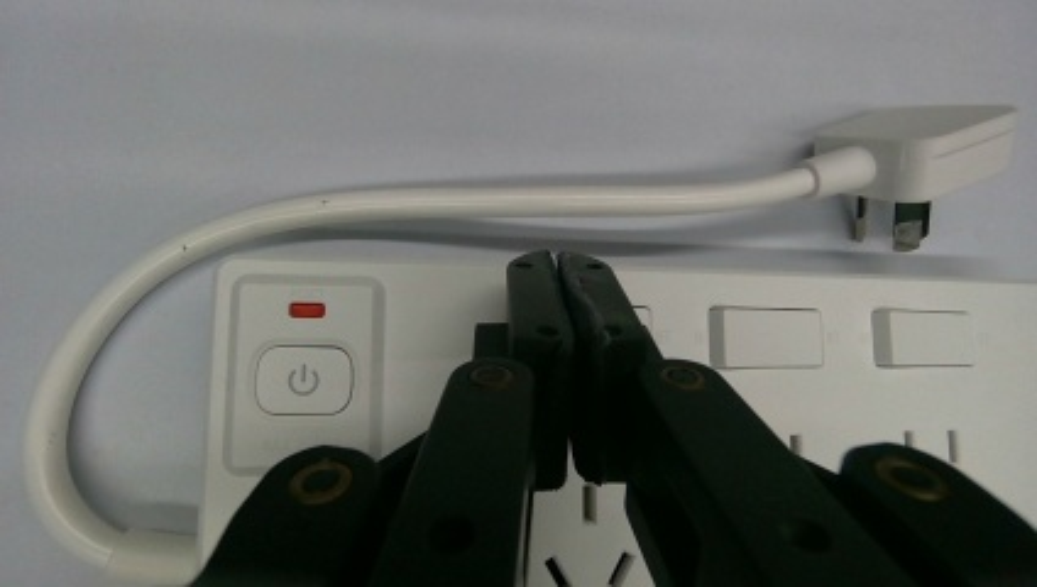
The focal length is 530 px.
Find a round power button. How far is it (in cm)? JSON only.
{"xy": [304, 380], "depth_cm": 10.4}
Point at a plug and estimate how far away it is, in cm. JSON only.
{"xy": [930, 145], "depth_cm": 12.5}
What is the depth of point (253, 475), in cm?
10.3
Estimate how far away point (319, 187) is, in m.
0.133
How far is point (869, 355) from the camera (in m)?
0.128
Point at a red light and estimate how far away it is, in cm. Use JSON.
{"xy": [306, 309], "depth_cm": 10.5}
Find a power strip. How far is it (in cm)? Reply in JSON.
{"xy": [845, 409], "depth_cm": 12.5}
